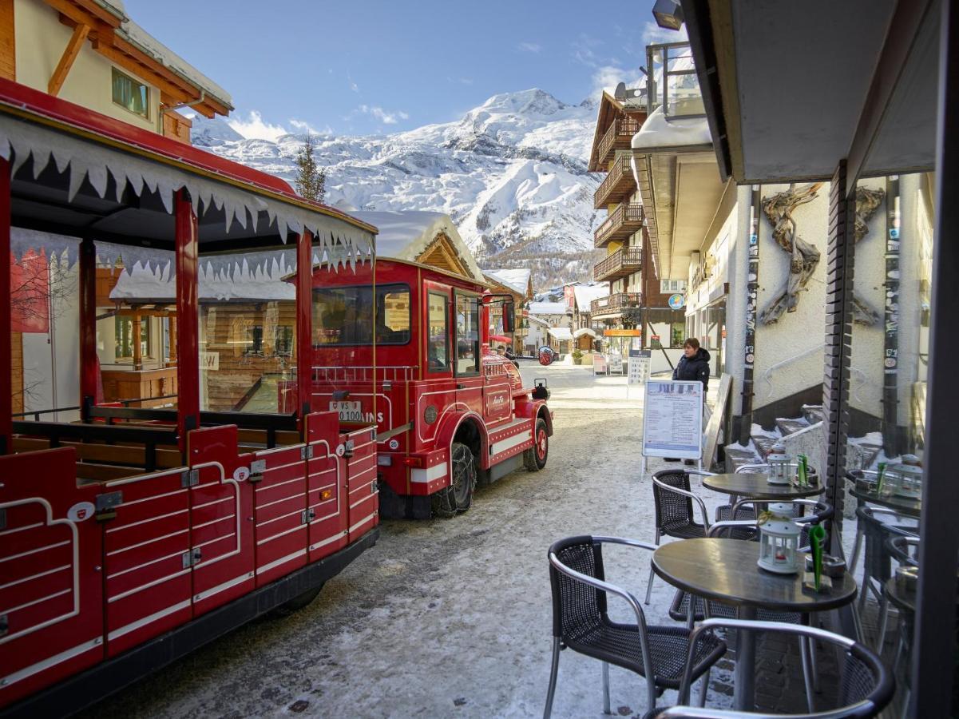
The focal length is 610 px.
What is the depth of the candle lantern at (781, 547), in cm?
251.4
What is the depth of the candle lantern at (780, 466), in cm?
438.3
